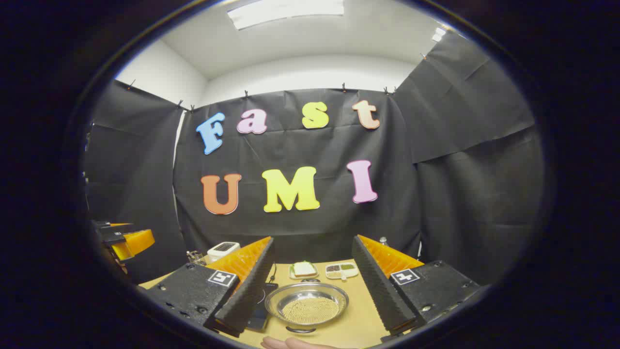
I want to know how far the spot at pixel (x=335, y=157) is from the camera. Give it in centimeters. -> Looks like 107.6 cm.
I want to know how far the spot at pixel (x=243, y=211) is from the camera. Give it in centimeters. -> Looks like 94.5 cm.
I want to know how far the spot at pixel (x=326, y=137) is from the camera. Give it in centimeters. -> Looks like 112.0 cm.
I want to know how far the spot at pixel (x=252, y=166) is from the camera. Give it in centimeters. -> Looks like 102.7 cm.
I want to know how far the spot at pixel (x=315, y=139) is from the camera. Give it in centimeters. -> Looks like 111.7 cm.
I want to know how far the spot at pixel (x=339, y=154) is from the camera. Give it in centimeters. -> Looks like 107.7 cm.
